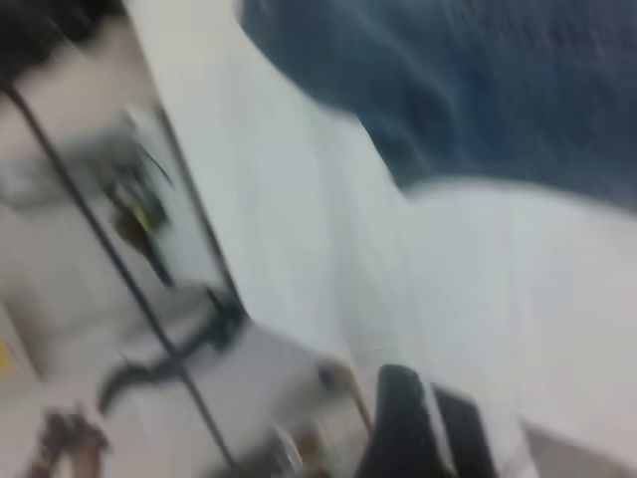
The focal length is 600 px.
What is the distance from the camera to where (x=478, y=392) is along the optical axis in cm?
54.4

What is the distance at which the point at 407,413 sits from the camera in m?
0.103

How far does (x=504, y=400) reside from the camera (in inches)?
20.12

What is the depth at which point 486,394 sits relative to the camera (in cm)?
53.2

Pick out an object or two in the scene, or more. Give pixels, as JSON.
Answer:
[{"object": "pants", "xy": [478, 90]}]
